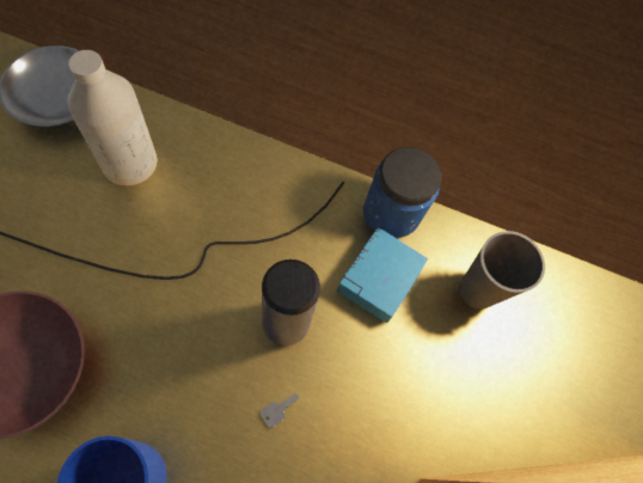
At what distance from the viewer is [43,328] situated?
1.854 feet

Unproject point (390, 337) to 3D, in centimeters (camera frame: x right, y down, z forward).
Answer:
(7.8, 10.9, 60.6)

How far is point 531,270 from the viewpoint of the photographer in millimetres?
572

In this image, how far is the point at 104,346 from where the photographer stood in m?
0.572

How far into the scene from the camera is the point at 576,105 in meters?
1.577

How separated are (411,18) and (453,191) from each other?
0.598 metres

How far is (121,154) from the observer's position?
23.21 inches

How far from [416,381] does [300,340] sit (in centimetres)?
13.5

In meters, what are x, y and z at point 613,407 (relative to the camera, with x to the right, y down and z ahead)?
(0.323, 0.183, 0.600)

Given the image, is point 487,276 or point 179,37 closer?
point 487,276

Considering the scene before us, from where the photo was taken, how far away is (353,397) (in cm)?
57.6

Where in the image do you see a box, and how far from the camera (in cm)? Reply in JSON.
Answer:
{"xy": [381, 275], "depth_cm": 60.4}

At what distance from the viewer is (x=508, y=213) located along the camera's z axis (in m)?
1.414

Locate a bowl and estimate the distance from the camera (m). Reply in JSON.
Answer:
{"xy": [38, 86], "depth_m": 0.689}

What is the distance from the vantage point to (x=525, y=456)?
57.0 centimetres

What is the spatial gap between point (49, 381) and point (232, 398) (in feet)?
0.624

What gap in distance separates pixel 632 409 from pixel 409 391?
25.0cm

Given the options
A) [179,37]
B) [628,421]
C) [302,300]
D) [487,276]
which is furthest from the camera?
[179,37]

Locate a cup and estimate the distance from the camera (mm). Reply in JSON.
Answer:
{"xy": [506, 267], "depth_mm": 612}
